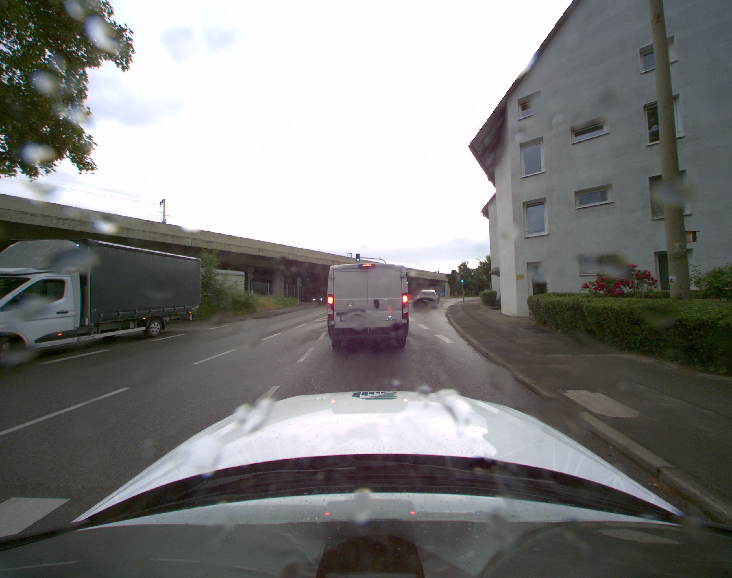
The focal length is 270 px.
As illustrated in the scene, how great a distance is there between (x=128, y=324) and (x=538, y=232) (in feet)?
54.5

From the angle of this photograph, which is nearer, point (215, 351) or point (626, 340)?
point (626, 340)

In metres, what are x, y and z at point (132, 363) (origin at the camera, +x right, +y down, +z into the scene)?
(-5.53, 1.74, 6.35)

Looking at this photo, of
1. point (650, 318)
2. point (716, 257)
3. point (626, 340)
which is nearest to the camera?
point (650, 318)

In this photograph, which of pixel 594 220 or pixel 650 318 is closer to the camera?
pixel 650 318

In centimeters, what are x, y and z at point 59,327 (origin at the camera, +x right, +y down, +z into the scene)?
(-838, 107, 735)

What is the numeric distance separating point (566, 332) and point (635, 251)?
17.3 feet

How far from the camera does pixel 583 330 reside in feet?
23.5

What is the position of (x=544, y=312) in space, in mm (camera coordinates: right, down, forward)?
(5831, 816, 9200)

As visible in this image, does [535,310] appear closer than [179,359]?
No

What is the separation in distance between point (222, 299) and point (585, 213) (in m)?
20.3

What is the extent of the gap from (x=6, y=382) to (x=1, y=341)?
1003 mm

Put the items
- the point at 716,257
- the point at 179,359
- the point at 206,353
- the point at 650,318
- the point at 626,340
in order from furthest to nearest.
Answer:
1. the point at 716,257
2. the point at 206,353
3. the point at 179,359
4. the point at 626,340
5. the point at 650,318

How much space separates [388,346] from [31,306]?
8864 millimetres

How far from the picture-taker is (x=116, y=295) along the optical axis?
28.8 feet

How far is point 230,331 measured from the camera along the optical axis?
456 inches

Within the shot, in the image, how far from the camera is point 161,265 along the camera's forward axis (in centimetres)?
1062

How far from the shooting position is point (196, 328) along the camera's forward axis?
43.3 ft

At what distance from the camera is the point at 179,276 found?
37.8 feet

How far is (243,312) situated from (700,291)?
69.0 feet

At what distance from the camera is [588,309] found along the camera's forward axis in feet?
21.4

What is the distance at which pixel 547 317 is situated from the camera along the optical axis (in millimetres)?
9232

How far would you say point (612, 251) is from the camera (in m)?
10.5
